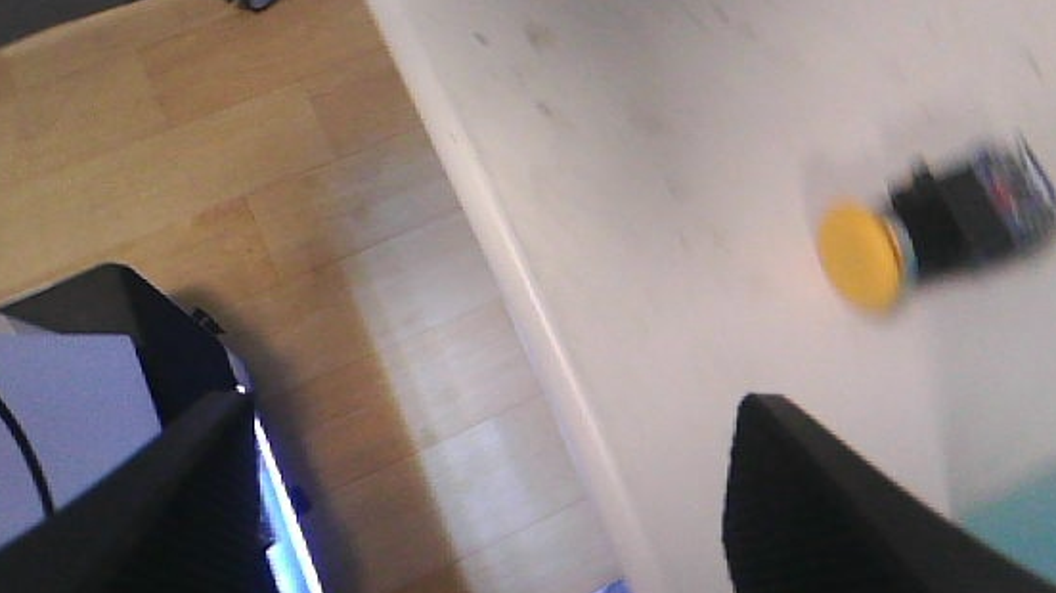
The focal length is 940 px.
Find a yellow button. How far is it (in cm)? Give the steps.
Pixel: (858, 247)
Endpoints: (840, 203), (882, 308)
Size in the image = √((882 - 840)² + (308 - 203)²) = 113 px
Physical size ≈ 3.9 cm
Distance = focal length × physical size / size in the image = 940 × 3.9 / 113 = 32.4 cm
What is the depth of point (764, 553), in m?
0.103
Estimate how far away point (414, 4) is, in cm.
38.1
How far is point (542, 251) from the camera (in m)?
0.350
